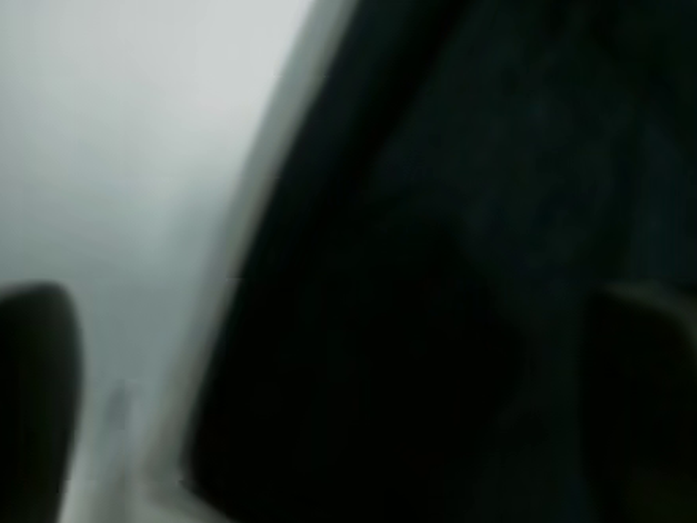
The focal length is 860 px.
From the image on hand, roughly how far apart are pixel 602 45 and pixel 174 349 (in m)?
0.09

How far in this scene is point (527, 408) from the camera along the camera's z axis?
0.14 m

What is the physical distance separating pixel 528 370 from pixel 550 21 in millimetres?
61

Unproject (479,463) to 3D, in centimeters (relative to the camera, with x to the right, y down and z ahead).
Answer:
(2.2, 3.4, 14.0)

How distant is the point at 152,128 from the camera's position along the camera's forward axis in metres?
0.15

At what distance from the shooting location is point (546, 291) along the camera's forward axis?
14.5cm

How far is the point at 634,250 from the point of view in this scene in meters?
0.15

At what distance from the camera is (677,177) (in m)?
0.15

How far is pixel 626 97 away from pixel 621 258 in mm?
28

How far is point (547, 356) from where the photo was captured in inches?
5.62

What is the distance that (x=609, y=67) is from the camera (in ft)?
0.50

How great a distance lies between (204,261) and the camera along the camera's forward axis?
0.479ft

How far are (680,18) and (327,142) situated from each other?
0.07 metres

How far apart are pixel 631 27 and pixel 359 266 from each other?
0.208 ft

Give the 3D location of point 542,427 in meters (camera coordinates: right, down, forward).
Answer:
(0.032, 0.028, 0.140)

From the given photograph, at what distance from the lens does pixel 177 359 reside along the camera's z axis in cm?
14.3

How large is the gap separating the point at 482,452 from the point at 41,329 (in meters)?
0.08

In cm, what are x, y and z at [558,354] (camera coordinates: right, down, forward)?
(3.5, 1.6, 14.3)
